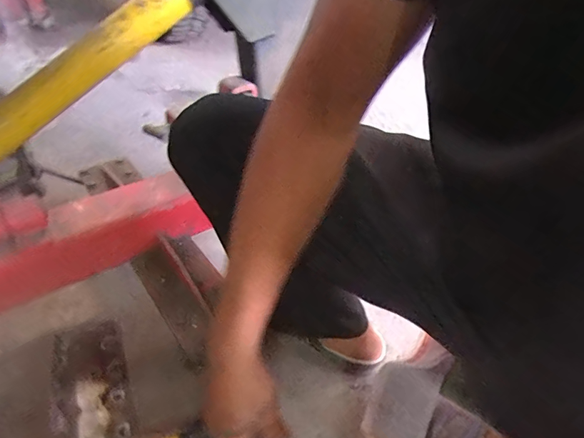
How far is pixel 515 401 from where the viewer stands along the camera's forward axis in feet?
1.394

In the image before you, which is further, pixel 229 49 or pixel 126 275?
pixel 229 49

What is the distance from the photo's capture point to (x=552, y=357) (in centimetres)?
42.3

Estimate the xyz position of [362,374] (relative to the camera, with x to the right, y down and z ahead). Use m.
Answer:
(0.113, 0.255, 0.669)

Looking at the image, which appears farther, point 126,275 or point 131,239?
point 126,275

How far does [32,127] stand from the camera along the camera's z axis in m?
0.493

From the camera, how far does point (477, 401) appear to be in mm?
436

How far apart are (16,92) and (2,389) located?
450mm

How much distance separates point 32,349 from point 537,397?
0.720 meters

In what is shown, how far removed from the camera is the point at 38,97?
475 millimetres

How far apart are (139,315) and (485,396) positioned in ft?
1.829

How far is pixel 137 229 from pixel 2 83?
1.281 m

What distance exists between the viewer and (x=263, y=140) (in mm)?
347

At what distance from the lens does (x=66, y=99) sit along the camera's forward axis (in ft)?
1.636

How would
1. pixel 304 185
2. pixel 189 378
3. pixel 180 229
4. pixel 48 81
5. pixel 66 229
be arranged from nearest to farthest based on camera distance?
pixel 304 185, pixel 48 81, pixel 66 229, pixel 189 378, pixel 180 229

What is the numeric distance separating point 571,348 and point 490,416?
103 millimetres

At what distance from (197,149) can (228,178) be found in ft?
0.221

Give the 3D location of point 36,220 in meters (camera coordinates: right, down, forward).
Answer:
(-0.389, 0.002, 0.576)

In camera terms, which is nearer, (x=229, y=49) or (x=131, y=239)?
(x=131, y=239)

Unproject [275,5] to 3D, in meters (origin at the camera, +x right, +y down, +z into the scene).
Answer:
(-0.027, -0.320, 0.609)

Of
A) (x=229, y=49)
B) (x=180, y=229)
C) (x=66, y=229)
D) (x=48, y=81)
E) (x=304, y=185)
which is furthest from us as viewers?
(x=229, y=49)

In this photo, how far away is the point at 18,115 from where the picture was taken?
48.4 cm

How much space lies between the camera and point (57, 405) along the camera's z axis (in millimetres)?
550
